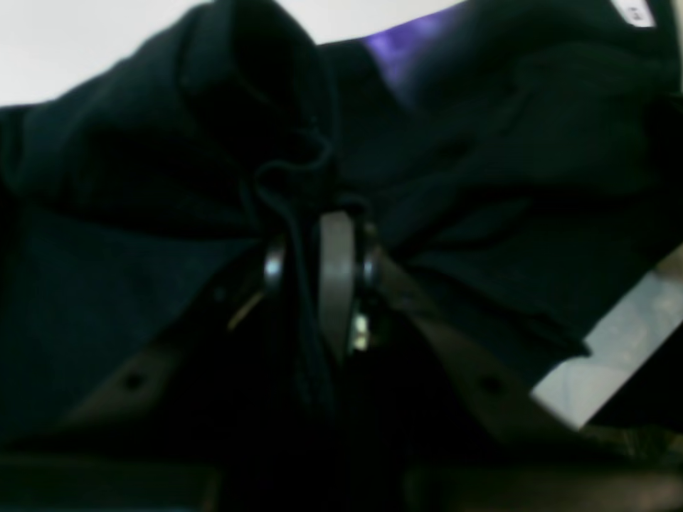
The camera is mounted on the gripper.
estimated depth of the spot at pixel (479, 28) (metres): 0.199
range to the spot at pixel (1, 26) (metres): 0.133
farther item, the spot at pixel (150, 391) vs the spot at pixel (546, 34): spot at pixel (546, 34)
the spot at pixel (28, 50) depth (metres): 0.135
